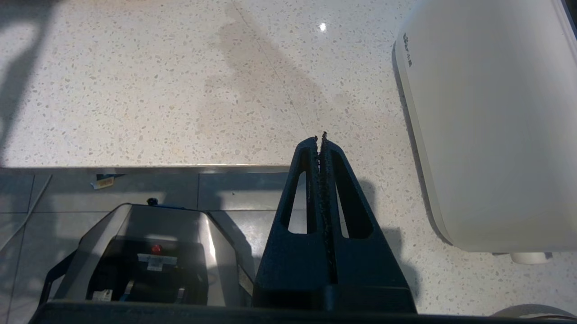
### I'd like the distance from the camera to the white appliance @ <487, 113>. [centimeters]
19

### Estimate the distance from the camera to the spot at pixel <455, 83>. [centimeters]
22

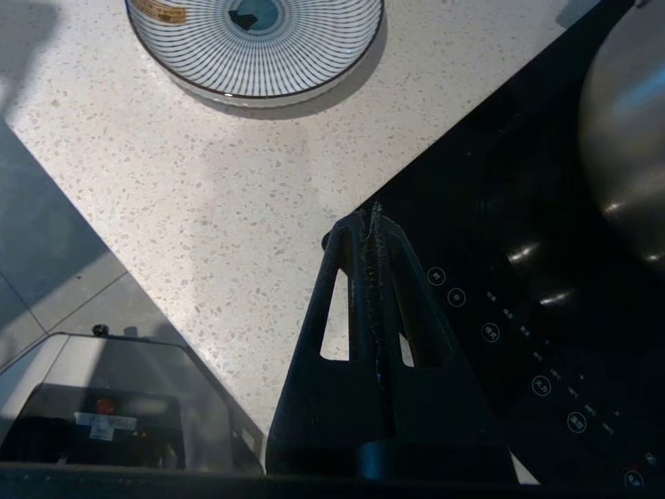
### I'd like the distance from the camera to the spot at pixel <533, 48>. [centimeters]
35

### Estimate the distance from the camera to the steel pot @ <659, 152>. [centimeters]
23

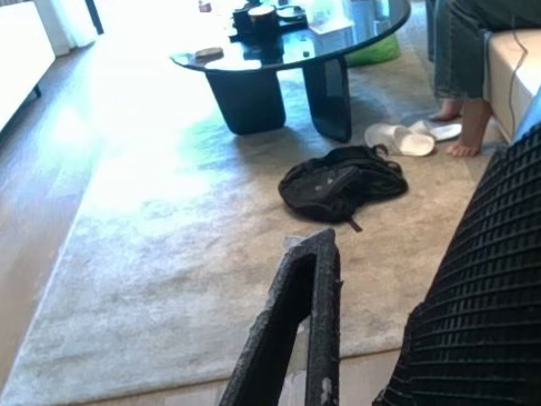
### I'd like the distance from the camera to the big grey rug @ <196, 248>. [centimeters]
232

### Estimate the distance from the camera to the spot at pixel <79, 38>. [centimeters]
438

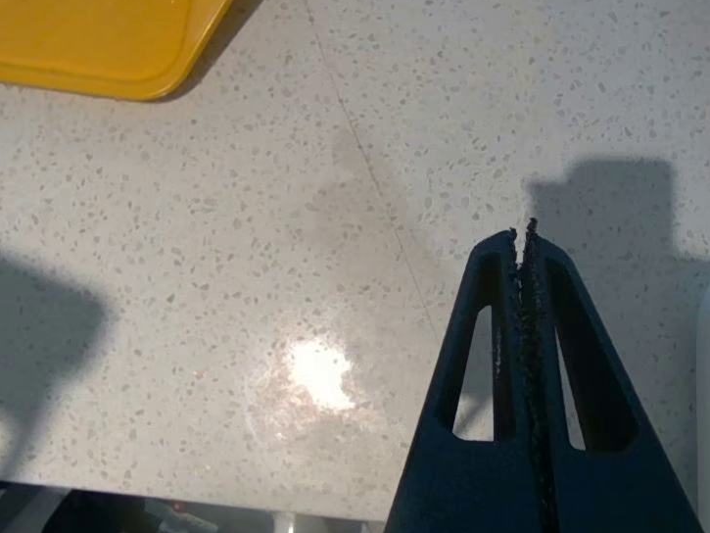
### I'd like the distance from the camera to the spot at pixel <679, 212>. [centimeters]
29

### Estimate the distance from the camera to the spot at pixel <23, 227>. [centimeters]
34

